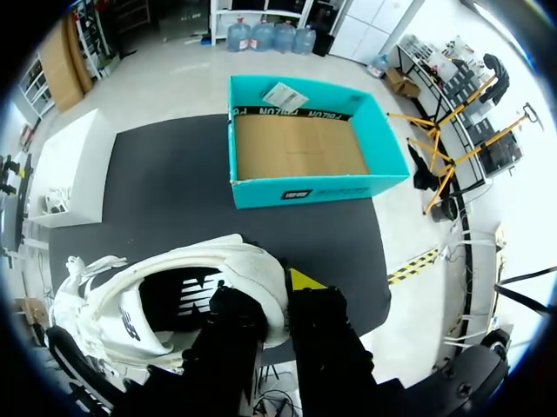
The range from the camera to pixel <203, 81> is 1.47m.
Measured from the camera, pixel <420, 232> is 1.46m away.
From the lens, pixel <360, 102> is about 0.46m away.
